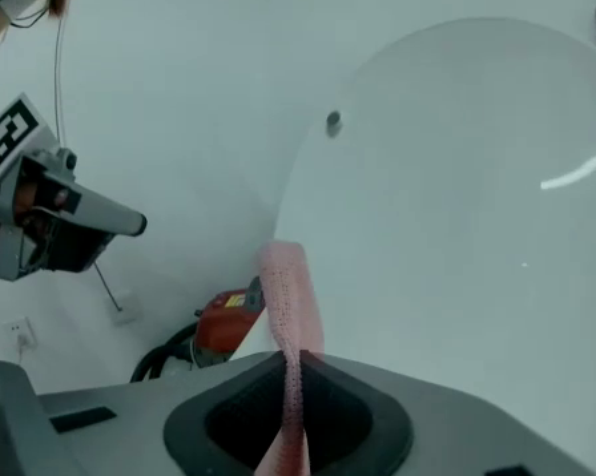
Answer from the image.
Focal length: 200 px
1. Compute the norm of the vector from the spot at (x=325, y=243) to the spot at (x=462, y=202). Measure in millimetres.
about 123 mm
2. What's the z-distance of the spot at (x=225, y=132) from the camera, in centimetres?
about 64.9 cm
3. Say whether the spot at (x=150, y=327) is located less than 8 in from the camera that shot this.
no
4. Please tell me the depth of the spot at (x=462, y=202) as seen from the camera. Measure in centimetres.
about 12.6 cm
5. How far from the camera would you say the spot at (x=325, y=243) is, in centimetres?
about 19.7 cm
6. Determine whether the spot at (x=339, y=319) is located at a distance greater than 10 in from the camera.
no
